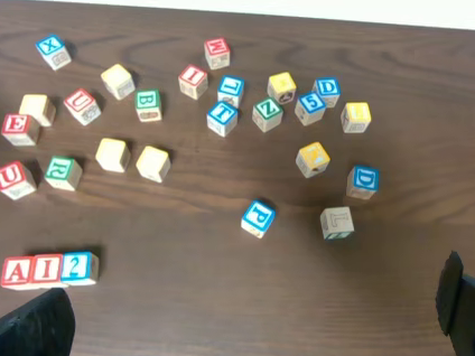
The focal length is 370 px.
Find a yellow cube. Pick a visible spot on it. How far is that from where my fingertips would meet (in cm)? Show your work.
Where the fingertips would meet: at (248, 314), depth ≈ 9.5 cm
Yellow cube: at (314, 159), depth ≈ 46.1 cm
Ahead = object depth − fingertip depth = 46.1 − 9.5 = 36.6 cm
Right of the fingertips ≈ 8.2 cm
Down from the fingertips ≈ -6.2 cm
Straight-line distance = √(ahead² + right² + down²) = √(36.6² + 8.2² + (-6.2)²) = 38.0 cm
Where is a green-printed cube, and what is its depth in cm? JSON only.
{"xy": [63, 176], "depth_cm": 43.2}
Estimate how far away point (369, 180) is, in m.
0.451
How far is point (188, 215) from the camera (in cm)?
45.3
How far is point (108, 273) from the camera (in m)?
0.419
